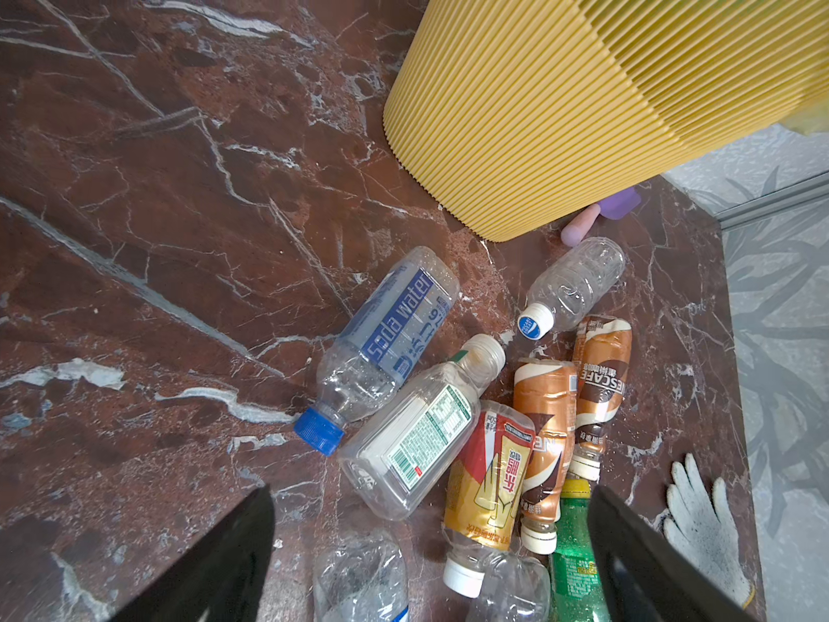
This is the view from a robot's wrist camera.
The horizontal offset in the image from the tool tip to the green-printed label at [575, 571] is 13.6 cm to the right.
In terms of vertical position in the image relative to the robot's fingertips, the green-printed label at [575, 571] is further down.
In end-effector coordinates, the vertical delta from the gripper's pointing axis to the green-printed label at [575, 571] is 25.8 cm down.
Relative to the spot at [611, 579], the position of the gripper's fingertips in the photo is higher.
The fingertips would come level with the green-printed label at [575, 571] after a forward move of 12.4 cm.
